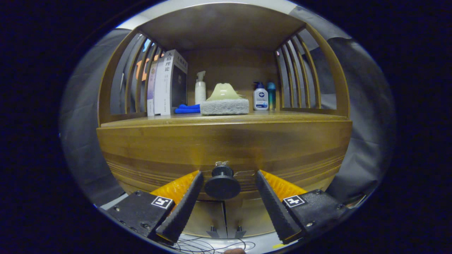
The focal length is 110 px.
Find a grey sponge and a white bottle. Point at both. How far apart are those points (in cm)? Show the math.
Grey sponge: pixel (221, 107), depth ≈ 14.9 cm
White bottle: pixel (200, 85), depth ≈ 40.6 cm
Gap in the image plane ≈ 19.1 cm
Depth gap = 40.6 - 14.9 = 25.7 cm
Distance = √(gap in the image plane² + depth gap²) = √(19.1² + 25.7²) = 32.0 cm
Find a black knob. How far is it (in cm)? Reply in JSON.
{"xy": [221, 186], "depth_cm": 10.1}
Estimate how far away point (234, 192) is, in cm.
10.3
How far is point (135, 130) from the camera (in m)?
0.121
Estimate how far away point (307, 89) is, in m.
0.275
